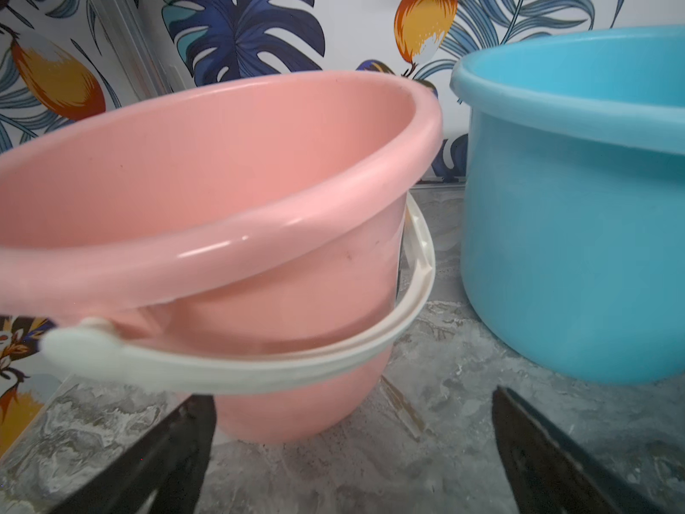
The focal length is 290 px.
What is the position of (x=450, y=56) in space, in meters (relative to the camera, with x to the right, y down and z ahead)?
(0.141, -0.244, 0.358)

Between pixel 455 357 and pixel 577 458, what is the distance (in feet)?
0.468

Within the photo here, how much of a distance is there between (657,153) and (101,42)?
0.512 meters

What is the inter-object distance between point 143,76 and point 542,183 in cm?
46.5

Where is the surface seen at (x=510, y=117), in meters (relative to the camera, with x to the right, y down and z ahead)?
(0.077, -0.060, 0.126)

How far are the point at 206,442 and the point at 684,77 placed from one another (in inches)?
14.07

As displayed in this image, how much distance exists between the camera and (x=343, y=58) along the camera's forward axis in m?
0.379

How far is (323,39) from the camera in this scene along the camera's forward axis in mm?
370

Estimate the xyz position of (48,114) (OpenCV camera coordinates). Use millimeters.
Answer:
(-343, -156, 347)

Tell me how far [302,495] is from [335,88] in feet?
0.745

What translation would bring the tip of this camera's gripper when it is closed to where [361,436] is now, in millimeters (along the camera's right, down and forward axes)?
(7, 54, 80)

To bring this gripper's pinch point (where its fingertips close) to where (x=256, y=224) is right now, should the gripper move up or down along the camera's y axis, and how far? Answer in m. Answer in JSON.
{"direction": "up", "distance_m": 0.054}

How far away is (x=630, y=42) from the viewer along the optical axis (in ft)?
0.654

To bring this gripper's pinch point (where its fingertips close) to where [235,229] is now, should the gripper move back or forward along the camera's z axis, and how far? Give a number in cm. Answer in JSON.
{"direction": "back", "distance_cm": 2.4}

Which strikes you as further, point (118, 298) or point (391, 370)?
point (391, 370)

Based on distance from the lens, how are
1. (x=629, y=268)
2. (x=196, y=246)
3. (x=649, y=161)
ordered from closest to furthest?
(x=196, y=246) < (x=649, y=161) < (x=629, y=268)

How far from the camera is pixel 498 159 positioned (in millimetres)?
151

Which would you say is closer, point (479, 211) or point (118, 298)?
point (118, 298)

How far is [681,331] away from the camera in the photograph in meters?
0.139

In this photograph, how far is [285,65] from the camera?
15.57 inches

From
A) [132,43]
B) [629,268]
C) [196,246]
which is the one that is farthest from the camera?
[132,43]

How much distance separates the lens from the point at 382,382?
0.199 m

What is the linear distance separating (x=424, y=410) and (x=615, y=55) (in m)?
0.289

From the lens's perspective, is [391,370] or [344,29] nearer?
[391,370]

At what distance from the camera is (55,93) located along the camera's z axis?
0.345 m

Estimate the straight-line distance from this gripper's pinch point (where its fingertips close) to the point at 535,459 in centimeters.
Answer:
5.1

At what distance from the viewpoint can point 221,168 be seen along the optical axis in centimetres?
21.9
